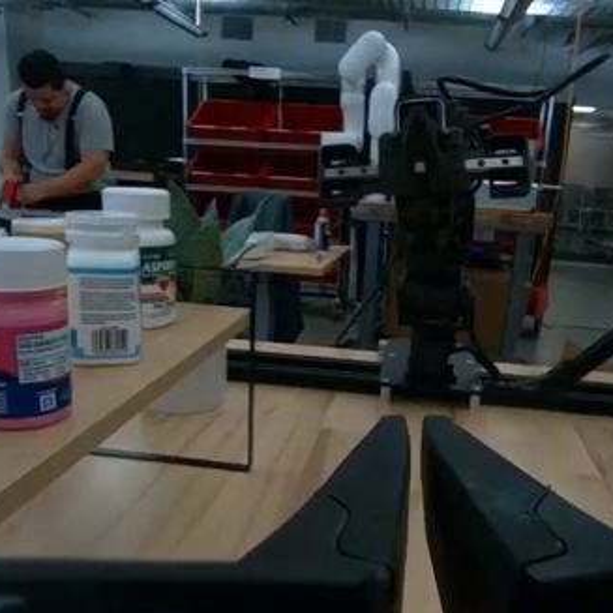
Query: Next target the pink bottle near (15,269): what gripper-frame move gets the fingertips there, in m? A rough figure will do. Positive means right and down and forward.
Result: -0.15, 0.00, 0.14
Query: In this image, how far are the gripper's fingertips from the white-capped bottle near (104,237), in m? A rough figure will do.
Result: 0.28
